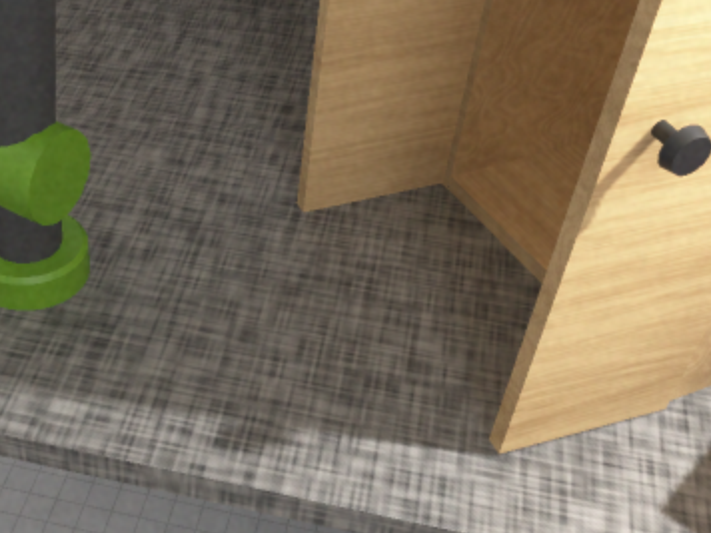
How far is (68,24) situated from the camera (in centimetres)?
114.6

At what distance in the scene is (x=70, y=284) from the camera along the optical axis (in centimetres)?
80.6

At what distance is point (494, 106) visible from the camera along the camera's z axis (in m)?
0.95

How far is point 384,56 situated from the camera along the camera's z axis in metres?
0.87

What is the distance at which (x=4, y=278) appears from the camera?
0.78 m

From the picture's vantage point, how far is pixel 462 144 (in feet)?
3.16

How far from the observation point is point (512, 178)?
3.253 ft

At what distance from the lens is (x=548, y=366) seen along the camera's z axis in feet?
2.31

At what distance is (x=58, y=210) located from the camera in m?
0.77
